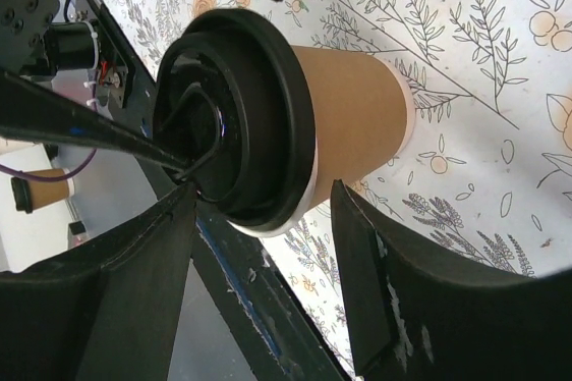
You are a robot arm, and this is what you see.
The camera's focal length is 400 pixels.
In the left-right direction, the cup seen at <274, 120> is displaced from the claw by 4 mm right.
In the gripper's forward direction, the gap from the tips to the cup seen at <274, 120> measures 8 mm.
